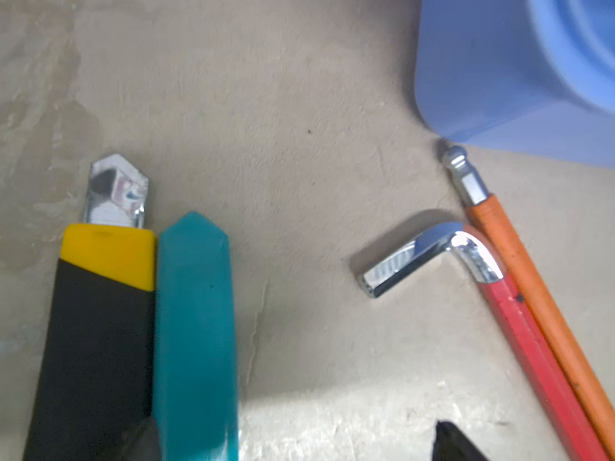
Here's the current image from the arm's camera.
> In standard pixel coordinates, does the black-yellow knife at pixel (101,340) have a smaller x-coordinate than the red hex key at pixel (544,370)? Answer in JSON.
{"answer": "yes"}
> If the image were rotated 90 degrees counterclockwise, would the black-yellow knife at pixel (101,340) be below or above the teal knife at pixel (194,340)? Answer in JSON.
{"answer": "below"}
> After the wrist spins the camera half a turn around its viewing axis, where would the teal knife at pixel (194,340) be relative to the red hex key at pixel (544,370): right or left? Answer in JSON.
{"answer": "right"}
